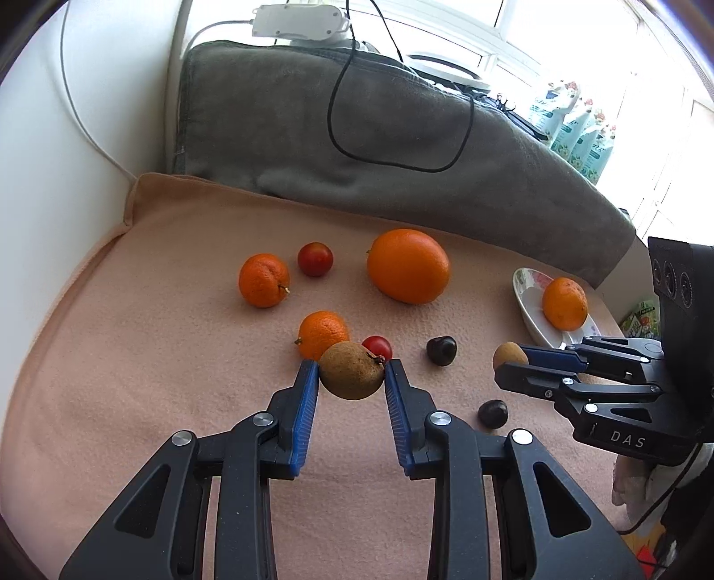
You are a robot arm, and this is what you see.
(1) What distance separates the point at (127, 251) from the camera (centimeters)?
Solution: Roughly 19.8 cm.
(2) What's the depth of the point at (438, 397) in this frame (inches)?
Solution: About 7.3 in.
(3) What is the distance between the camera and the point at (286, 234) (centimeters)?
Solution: That's 27.6 cm.
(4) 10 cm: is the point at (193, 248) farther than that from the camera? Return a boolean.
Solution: true
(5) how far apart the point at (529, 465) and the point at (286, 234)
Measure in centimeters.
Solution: They're about 27.6 cm apart.
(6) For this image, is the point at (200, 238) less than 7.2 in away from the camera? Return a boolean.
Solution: false
